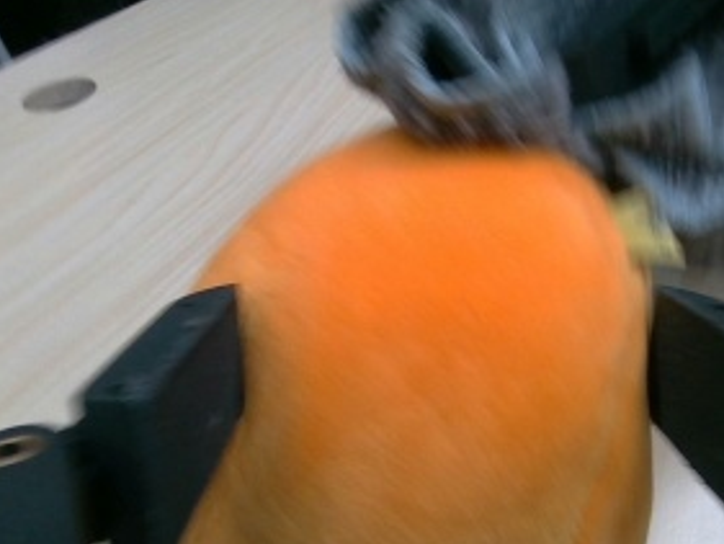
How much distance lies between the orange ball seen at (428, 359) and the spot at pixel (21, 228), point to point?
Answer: Roughly 285 millimeters.
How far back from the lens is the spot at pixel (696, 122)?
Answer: Somewhere near 107 millimeters.
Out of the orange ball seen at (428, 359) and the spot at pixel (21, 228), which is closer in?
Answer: The orange ball seen at (428, 359) is the nearer one.
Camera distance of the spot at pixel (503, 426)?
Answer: Looks like 82 millimeters.
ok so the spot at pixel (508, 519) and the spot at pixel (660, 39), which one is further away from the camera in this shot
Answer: The spot at pixel (660, 39), I'd say.
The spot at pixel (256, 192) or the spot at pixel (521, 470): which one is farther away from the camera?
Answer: The spot at pixel (256, 192), I'd say.
